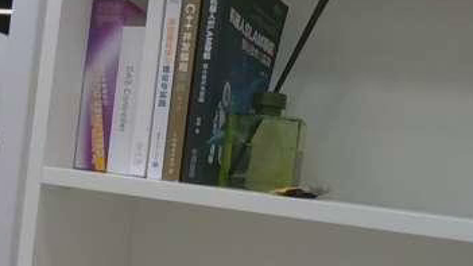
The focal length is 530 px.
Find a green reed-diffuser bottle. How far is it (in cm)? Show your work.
Position in the image: (263, 149)
Opposite edges: (225, 136), (302, 145)
Span in the image = √((302 - 225)² + (145 - 136)²) = 78 px
Physical span ≈ 9.0 cm
Distance = focal length × physical span / span in the image = 530 × 9.0 / 78 = 61.2 cm
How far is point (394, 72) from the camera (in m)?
0.695
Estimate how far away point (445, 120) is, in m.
0.678
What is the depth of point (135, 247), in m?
0.788
